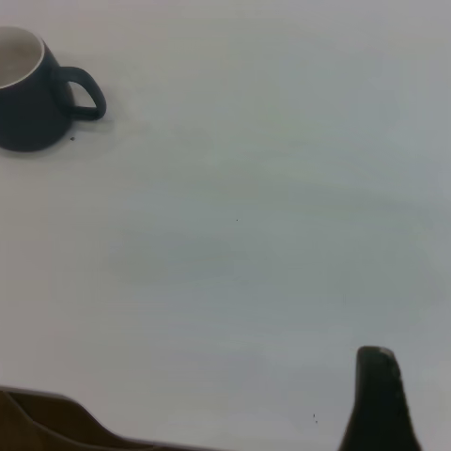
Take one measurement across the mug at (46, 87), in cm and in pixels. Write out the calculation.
Real size ~ 9.7 cm
Edges: (46, 46), (46, 147)
Apparent size = 147 - 46 = 101 px
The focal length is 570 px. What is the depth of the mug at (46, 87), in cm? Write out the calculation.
Distance = focal length * real size / apparent size = 570 * 9.7 / 101 = 54.7 cm
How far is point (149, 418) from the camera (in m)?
0.44
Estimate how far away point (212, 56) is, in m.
0.63
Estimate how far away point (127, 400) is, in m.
0.45
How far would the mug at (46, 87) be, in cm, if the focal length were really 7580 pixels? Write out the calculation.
Distance = focal length * real size / apparent size = 7580 * 9.7 / 101 = 728.0 cm
